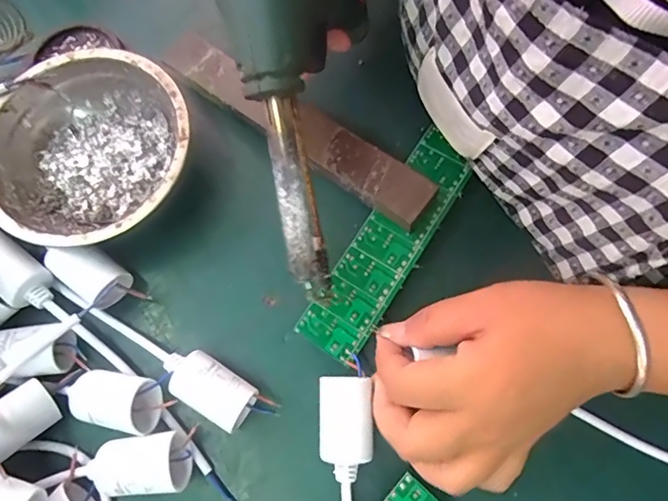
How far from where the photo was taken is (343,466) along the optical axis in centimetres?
25.8

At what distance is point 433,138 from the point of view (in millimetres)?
315

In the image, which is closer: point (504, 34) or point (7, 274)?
point (504, 34)

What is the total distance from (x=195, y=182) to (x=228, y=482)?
18.1 centimetres

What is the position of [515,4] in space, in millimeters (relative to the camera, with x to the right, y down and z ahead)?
(67, -92, 183)

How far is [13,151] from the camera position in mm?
311

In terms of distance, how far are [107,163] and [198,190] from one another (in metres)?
0.060

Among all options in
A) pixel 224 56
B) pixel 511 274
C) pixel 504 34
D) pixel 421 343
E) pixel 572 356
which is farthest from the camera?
pixel 224 56

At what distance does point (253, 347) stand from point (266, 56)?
169mm

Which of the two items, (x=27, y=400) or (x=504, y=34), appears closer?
(x=504, y=34)

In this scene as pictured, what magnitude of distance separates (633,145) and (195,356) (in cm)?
23.4

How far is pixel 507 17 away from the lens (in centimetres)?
18.9

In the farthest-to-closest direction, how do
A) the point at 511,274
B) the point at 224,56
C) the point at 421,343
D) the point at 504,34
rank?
1. the point at 224,56
2. the point at 511,274
3. the point at 421,343
4. the point at 504,34

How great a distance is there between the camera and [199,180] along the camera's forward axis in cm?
31.8

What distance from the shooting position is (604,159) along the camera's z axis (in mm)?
204

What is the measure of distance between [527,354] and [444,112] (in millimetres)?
131

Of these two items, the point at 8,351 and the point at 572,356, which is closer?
the point at 572,356

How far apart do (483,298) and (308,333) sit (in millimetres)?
100

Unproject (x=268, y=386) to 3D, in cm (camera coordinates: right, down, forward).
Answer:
(-3.9, 8.0, 29.1)

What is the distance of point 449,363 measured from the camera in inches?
9.08

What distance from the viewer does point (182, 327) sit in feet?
0.986

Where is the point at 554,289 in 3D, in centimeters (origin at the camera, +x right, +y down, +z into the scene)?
(10.8, 1.9, 24.1)

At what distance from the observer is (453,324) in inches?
9.72
